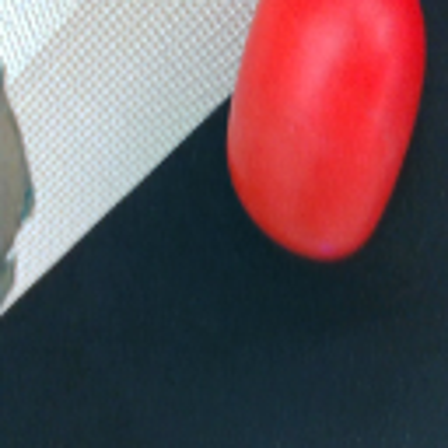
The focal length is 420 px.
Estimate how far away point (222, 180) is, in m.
0.152
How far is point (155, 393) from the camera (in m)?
0.186
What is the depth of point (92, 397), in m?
0.188
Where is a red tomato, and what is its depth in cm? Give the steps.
Position in the image: (327, 103)
Endpoints: (236, 97), (406, 140)
Size in the image = √((406 - 236)² + (140 - 97)²) = 175 px
True size ≈ 4.2 cm
Distance from the camera = focal length · true size / size in the image = 420 · 4.2 / 175 = 10.1 cm
